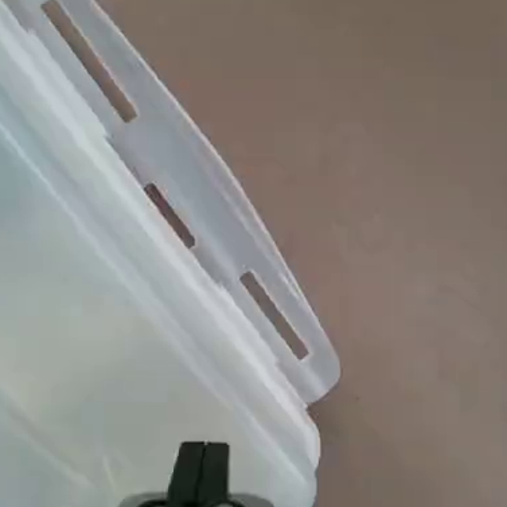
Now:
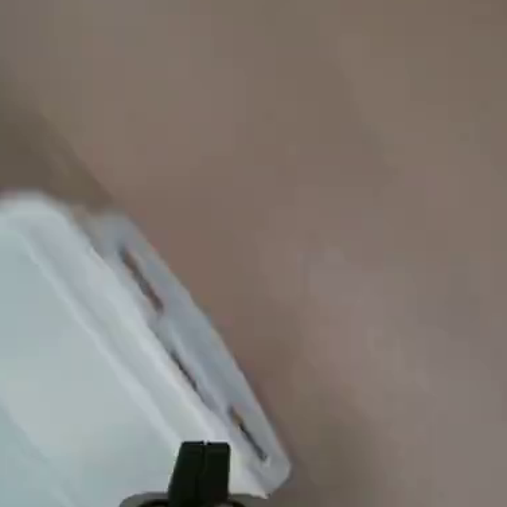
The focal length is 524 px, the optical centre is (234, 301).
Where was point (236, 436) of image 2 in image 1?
[255, 320]
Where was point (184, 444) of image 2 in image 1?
on the gripper
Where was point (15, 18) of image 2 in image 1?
out of view
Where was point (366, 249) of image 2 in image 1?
[417, 71]
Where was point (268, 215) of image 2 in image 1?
[278, 25]
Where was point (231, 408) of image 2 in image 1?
[246, 279]
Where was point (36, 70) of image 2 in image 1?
out of view
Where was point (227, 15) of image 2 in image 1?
out of view
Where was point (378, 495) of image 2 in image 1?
[437, 415]
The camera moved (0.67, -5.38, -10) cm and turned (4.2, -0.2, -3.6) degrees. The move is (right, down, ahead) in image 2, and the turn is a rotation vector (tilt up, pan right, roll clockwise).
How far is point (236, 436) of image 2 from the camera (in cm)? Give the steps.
Match in image 1: (255, 320)
Lens distortion: small
With the camera's turn undone = (255, 320) rotated by (-4.2, 0.2, 3.6) degrees = (254, 360)
Shift in y = 360 - 436 = -76 px
Pixels from centre = 360 - 301 = 59 px
Depth = (focal length * move down - pixels from centre * move ahead) / shift = (524 * (-5.38) - 59 * (-10)) / (-76) = (-2819.12 - (-590)) / (-76) = -2229.12 / (-76) = 29.3 cm
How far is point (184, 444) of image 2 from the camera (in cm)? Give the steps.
Match in image 1: it moves with the camera, so can't triangulate
Depth: about 14.8 cm
